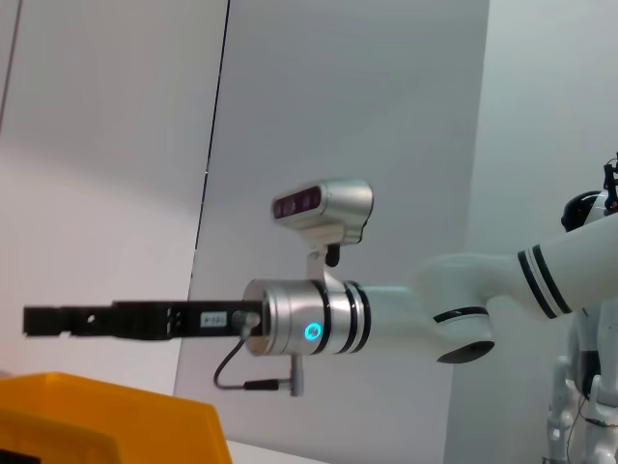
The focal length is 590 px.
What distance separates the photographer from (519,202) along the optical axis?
7.756 feet

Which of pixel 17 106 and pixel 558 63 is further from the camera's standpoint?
pixel 558 63

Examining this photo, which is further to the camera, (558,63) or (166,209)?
(558,63)

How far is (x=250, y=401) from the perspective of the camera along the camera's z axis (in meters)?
0.848

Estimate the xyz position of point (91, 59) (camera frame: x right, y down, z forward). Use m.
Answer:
(-0.226, -0.187, 0.635)

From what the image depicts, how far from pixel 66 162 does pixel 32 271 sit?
0.380 feet

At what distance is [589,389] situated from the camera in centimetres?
173.2

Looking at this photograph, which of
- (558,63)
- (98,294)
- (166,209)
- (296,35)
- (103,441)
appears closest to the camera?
(103,441)

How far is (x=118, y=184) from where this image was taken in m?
0.699

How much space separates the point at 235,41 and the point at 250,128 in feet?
0.469

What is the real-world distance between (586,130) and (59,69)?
2216 millimetres

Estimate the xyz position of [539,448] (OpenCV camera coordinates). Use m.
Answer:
(0.930, 0.840, 2.337)

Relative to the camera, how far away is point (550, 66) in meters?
2.372

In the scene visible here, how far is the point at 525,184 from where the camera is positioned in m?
2.362

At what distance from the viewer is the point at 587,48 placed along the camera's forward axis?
2.351 metres

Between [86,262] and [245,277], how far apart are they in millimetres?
271

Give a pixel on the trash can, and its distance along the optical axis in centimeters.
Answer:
(107, 420), 54.0 centimeters

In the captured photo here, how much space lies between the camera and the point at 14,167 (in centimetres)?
54.5
